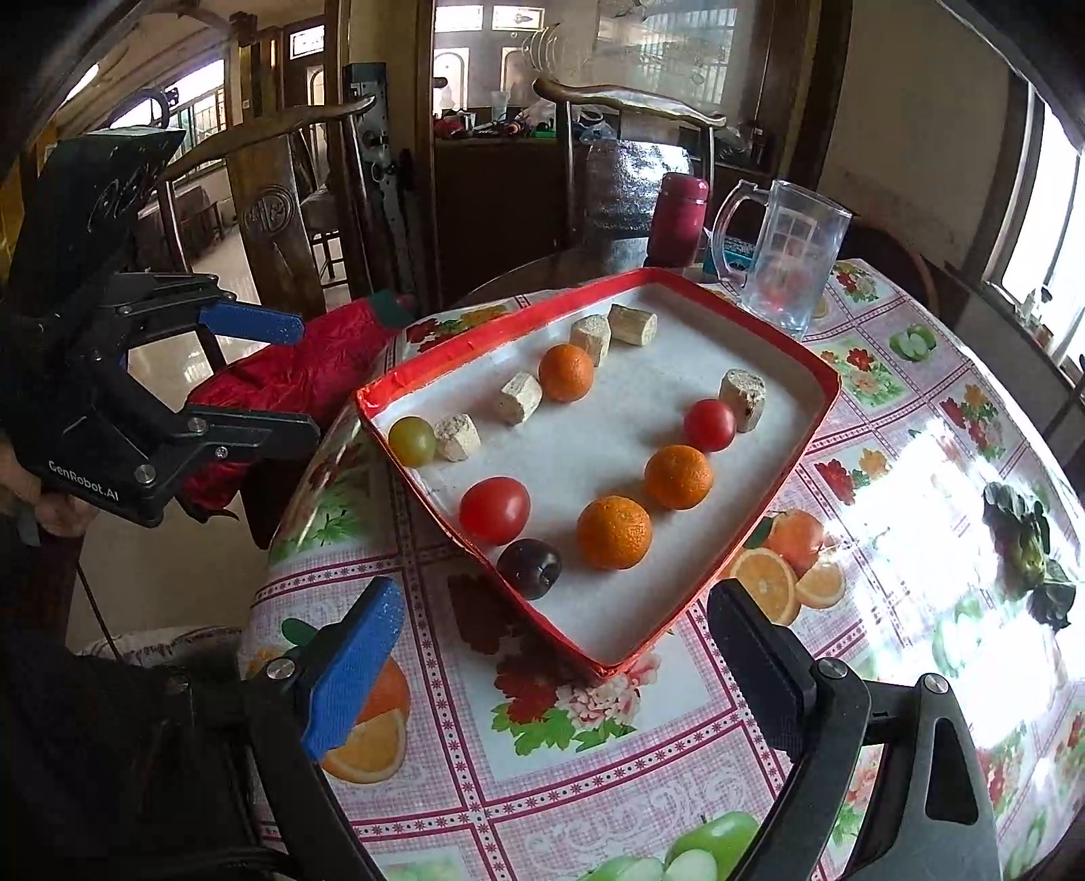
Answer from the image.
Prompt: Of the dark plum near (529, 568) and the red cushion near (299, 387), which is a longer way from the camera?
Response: the red cushion

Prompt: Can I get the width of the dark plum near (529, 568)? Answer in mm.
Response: 26 mm

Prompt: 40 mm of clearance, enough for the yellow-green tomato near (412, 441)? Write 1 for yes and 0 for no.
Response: 1

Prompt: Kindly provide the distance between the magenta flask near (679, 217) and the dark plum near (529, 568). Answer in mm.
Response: 504 mm

